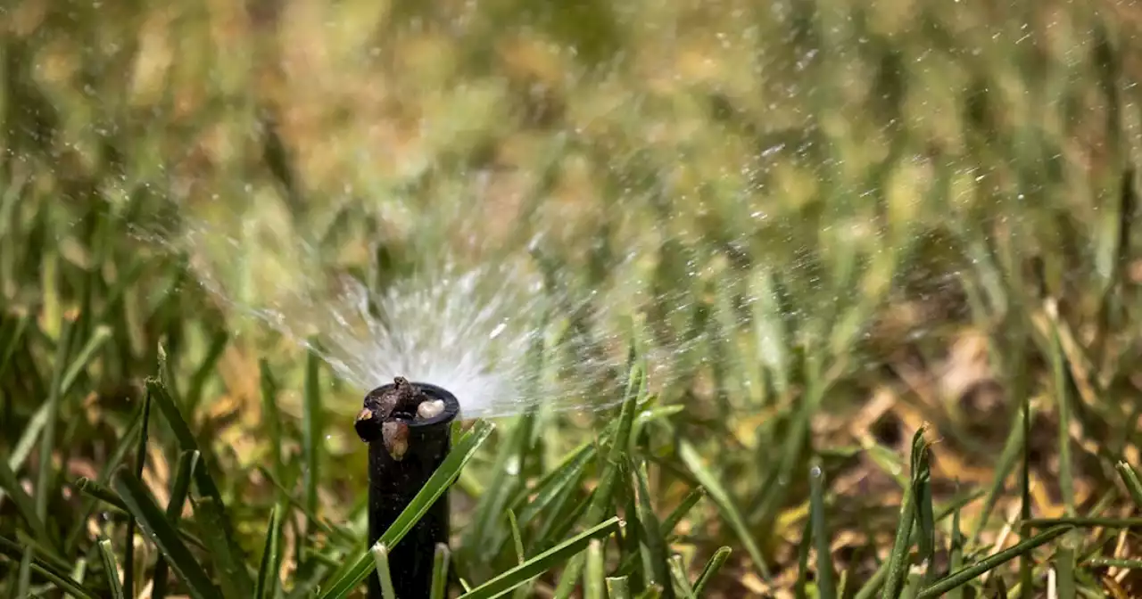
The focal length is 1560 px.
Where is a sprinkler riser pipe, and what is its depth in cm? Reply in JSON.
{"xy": [403, 491], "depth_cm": 37.4}
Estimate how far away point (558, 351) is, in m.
0.472
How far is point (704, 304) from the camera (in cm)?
50.4
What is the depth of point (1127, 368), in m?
0.542
